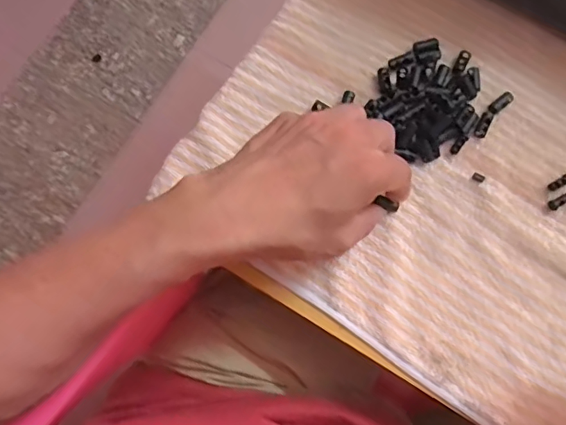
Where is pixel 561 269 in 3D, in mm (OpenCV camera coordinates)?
(193, 40, 352)

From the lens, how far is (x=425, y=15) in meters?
0.407

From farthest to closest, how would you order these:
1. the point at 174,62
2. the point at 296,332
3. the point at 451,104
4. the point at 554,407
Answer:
the point at 174,62 > the point at 296,332 > the point at 451,104 > the point at 554,407

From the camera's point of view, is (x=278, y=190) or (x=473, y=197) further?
(x=473, y=197)

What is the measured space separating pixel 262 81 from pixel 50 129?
2.234 ft

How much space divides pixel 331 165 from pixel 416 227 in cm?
11.2

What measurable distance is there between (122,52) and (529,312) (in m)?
0.857

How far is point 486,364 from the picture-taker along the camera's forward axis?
0.339 m

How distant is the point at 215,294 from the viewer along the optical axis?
43.5cm

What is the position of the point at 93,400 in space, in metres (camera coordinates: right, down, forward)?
(-0.164, 0.162, 0.449)

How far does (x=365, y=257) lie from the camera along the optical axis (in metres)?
0.355

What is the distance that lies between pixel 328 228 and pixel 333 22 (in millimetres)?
196

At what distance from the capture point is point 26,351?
295 mm

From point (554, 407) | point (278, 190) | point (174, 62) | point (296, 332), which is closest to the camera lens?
point (278, 190)

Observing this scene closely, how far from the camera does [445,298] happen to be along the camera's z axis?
0.351 meters

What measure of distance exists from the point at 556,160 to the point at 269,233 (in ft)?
0.772

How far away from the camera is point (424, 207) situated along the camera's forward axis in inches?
14.44

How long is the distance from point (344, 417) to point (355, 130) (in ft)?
0.698

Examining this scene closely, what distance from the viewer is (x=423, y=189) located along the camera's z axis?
0.369m

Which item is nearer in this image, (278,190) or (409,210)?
(278,190)

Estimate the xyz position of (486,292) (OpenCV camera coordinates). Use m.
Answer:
(0.141, 0.055, 0.351)

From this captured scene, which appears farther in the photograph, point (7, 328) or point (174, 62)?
point (174, 62)

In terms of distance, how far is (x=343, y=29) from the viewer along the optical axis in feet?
1.325
